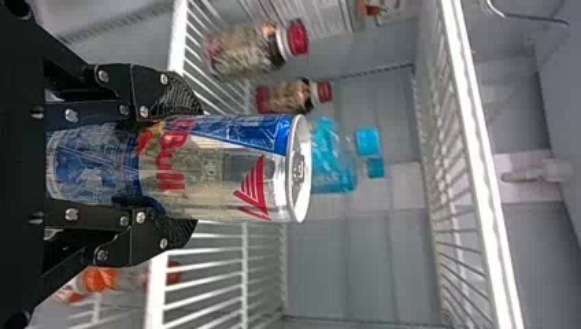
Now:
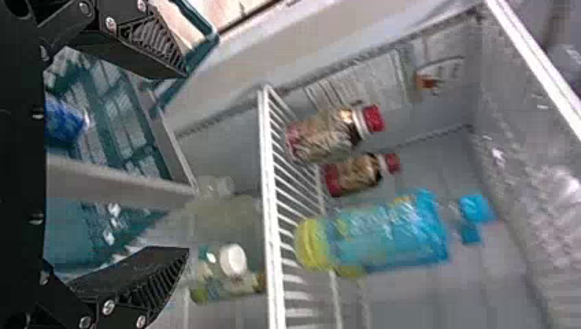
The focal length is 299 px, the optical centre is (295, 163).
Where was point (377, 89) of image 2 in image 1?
[318, 9]
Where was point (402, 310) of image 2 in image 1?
[314, 229]
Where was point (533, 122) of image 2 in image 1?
[441, 64]
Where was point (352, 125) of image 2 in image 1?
[273, 43]
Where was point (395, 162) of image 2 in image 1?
[326, 91]
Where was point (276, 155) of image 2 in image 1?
[190, 64]
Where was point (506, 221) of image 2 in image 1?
[421, 162]
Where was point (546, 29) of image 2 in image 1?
out of view
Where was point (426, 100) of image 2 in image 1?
[369, 29]
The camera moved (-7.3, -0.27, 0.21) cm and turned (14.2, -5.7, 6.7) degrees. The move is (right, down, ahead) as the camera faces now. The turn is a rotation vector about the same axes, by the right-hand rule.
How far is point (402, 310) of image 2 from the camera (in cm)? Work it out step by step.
Match in image 1: (314, 229)
Lens distortion: small
Without the rotation = (314, 229) rotated by (-14.2, 5.7, -6.7) degrees = (360, 310)
Disparity in x = 360 - 402 = -42 px
Pixels from centre = 360 - 295 = 65 px
Depth = (focal length · move right - pixels from centre · move ahead) / disparity = (299 · (-7.3) - 65 · 0.21) / (-42) = (-2182.7 - 13.65) / (-42) = -2196.35 / (-42) = 52.3 cm
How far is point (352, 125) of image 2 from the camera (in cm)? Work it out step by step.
Match in image 1: (273, 43)
Lens distortion: small
Without the rotation = (273, 43) rotated by (-14.2, 5.7, -6.7) degrees = (295, 124)
Disparity in x = 295 - 352 = -57 px
Pixels from centre = 295 - 295 = 0 px
Depth = (focal length · move right - pixels from centre · move ahead) / disparity = (299 · (-7.3) - 0 · 0.21) / (-57) = (-2182.7 - 0) / (-57) = -2182.7 / (-57) = 38.3 cm
